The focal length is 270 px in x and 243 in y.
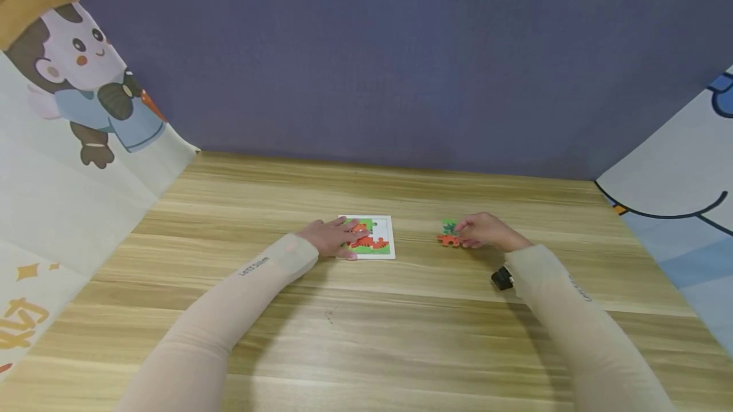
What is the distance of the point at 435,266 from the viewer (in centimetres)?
48.0

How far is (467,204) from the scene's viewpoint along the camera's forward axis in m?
0.59

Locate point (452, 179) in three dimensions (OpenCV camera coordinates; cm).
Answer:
(21.4, -7.3, 64.3)

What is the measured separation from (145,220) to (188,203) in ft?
0.27

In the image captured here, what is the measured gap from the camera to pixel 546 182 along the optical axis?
2.149 feet

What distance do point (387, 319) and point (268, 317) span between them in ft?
0.60

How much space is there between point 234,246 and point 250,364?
0.21 metres

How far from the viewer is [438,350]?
0.39 metres

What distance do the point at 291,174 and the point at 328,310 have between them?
34.8 cm

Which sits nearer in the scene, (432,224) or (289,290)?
(289,290)

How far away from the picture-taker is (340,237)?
45.7cm

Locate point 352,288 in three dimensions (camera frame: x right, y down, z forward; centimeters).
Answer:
(-1.9, 15.3, 44.4)

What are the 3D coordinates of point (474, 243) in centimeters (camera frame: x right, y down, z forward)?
(20.6, 7.6, 49.8)

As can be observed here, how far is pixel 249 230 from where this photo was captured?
507mm

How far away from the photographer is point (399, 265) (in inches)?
18.74

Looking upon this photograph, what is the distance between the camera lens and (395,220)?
21.70 inches

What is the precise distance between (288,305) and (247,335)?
2.78 inches

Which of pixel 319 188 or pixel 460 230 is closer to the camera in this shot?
pixel 460 230

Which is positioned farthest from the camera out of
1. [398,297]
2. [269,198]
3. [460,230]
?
[269,198]

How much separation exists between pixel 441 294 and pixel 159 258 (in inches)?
18.99

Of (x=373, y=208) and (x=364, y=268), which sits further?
(x=373, y=208)

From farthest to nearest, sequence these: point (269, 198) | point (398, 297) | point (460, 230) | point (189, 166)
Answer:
point (189, 166)
point (269, 198)
point (460, 230)
point (398, 297)

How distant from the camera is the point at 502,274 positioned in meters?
0.41
